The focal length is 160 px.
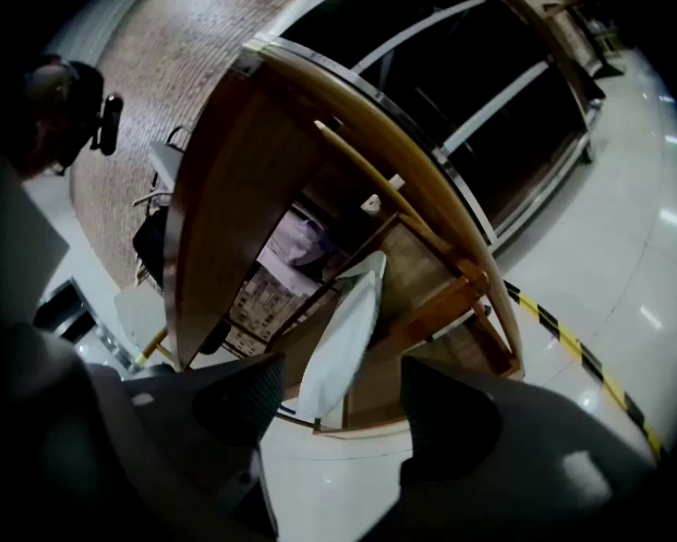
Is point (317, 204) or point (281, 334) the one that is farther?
point (281, 334)

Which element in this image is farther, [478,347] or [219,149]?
[478,347]

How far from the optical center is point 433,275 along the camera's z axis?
0.156 metres

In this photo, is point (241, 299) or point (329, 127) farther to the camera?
point (241, 299)

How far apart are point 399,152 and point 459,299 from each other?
0.115 m

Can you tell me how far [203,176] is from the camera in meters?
0.090

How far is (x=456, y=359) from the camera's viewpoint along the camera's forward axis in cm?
39.8

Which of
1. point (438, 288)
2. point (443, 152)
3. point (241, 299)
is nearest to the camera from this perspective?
point (438, 288)

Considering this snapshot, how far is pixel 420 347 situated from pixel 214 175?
2.310 ft

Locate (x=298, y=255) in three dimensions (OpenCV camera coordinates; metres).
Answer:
(-0.128, -0.049, 0.513)

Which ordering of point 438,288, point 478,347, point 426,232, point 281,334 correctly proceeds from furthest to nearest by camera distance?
point 281,334 > point 478,347 > point 426,232 > point 438,288

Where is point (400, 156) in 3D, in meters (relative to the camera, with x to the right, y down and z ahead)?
(0.039, -0.073, 0.089)

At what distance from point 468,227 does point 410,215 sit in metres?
0.233

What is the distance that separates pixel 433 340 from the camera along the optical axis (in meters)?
0.523

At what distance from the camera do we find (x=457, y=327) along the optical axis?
477 mm

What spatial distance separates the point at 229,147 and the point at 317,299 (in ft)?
1.390

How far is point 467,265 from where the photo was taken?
112mm

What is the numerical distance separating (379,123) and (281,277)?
61.6 cm

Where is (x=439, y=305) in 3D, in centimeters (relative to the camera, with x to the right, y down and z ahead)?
(8.1, 2.8, 11.7)

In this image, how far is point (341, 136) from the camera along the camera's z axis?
1.070 ft

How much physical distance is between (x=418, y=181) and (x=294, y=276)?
56.8 centimetres

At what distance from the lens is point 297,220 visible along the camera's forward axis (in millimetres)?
470

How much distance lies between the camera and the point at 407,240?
26.4 centimetres
